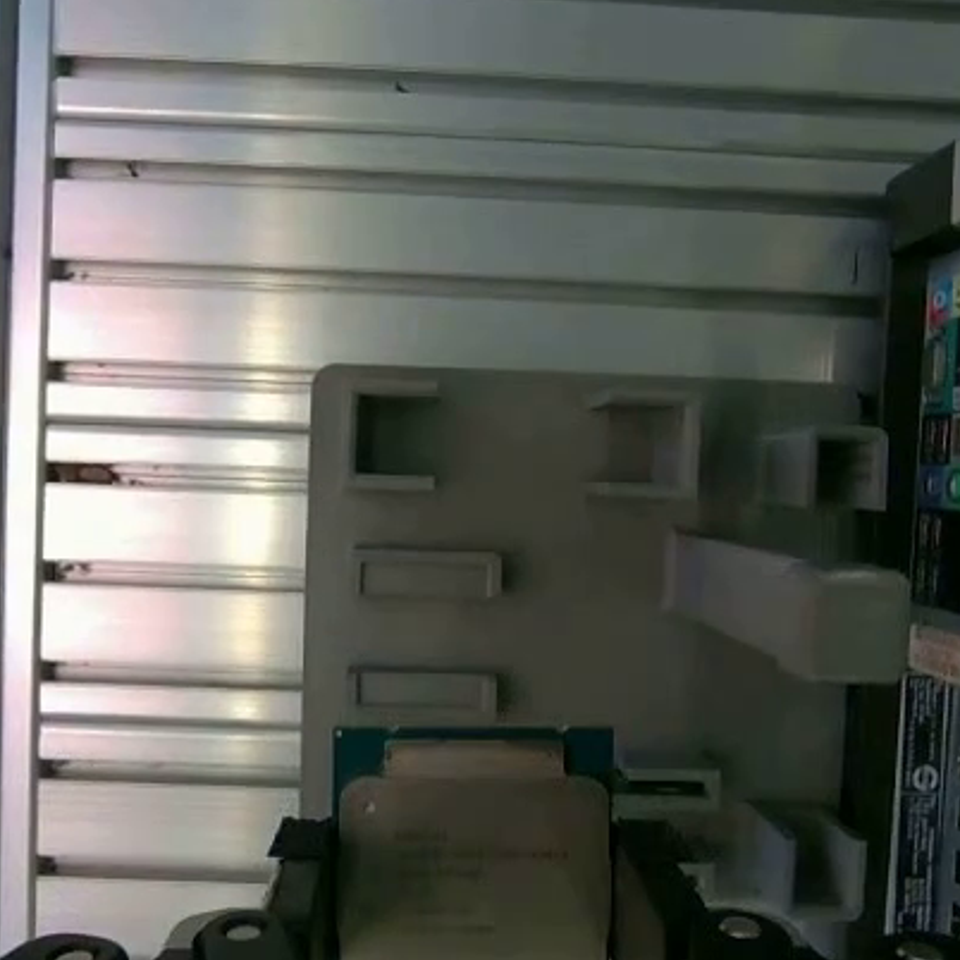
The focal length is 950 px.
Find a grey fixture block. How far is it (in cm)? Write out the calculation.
Location: (834, 624)
Opposite edges: (775, 660), (794, 557)
Span in pixels = sqrt((794 - 775)^2 + (660 - 557)^2) = 105 px
Real span: about 2.7 cm
Distance = focal length * real span / span in pixels = 950 * 2.7 / 105 = 24.4 cm
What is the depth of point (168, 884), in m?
0.380
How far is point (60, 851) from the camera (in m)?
0.378
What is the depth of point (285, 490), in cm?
37.3
